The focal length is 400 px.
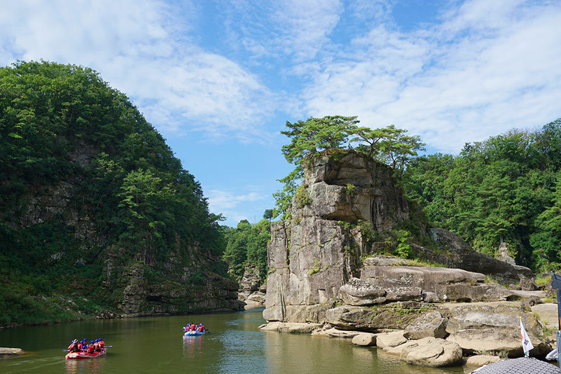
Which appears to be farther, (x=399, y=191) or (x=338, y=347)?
(x=399, y=191)

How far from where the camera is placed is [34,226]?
41094 millimetres

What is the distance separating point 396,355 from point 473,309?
13.9 feet

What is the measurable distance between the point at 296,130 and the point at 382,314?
18330mm

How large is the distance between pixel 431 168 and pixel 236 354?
5516 centimetres

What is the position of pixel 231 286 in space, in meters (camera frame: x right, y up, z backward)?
(-6.72, -13.80, -55.41)

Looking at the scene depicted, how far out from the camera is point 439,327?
1753cm

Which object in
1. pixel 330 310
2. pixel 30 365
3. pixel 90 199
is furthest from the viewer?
pixel 90 199

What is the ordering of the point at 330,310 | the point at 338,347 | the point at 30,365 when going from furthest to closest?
1. the point at 330,310
2. the point at 338,347
3. the point at 30,365

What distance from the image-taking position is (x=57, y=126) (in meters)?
44.2

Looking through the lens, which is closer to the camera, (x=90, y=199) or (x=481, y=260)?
(x=481, y=260)

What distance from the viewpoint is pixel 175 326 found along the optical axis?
1329 inches

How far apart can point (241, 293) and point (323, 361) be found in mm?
57130

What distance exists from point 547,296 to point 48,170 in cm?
4399

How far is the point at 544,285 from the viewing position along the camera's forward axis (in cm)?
3222

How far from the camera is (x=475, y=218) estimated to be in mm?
47969

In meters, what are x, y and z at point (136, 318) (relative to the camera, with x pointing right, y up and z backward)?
(-14.80, -13.50, -41.06)

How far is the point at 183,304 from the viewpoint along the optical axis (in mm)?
47906

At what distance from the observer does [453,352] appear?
1492cm

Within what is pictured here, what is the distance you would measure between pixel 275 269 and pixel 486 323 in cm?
1753

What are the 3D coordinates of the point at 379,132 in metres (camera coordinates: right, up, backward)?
(7.74, 4.24, -31.38)

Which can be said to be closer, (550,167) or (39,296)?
(39,296)

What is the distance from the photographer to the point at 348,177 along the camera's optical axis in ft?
104
